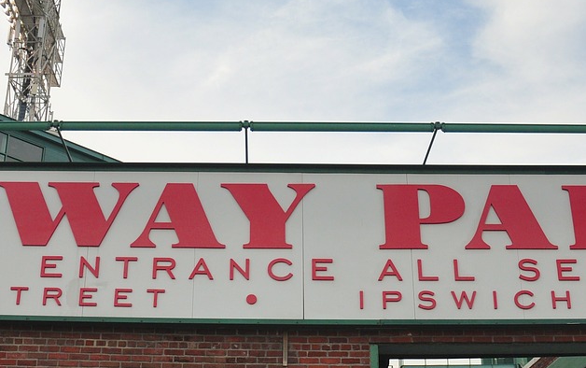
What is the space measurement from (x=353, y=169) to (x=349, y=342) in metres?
2.14

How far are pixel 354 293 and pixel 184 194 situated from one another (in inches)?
93.6

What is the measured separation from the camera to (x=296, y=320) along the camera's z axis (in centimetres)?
1009

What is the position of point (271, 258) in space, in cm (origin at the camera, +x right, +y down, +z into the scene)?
(-26, 88, 1037)

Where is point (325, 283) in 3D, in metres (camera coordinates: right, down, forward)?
(0.37, 1.16, 10.29)

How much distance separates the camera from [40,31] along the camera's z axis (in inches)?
1797

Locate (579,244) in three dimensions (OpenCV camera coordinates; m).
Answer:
(3.40, 0.72, 10.65)

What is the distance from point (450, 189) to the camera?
10.9 meters

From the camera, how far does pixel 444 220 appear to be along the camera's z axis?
1070cm

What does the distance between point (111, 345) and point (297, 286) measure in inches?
88.4

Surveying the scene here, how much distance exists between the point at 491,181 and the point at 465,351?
2.12 metres

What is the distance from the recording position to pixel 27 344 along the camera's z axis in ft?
32.7

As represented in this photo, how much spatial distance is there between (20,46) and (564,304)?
40571 millimetres

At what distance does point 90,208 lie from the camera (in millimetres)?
10593

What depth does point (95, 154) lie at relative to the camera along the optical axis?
29453mm

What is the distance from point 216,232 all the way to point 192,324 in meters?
1.14

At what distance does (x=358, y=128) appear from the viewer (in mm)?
11248

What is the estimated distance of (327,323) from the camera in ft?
33.3
